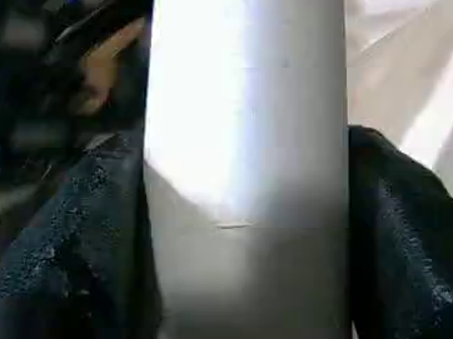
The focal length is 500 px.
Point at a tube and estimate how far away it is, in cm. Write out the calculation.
Position in the image: (244, 59)
Endpoints: (148, 109), (344, 106)
Size in pixels = √((344 - 148)² + (109 - 106)²) = 196 px
Actual size ≈ 3.6 cm
Distance from the camera = focal length · actual size / size in pixels = 500 · 3.6 / 196 = 9.2 cm
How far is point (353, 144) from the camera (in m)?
0.095
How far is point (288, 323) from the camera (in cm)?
7.8
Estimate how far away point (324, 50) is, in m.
0.090
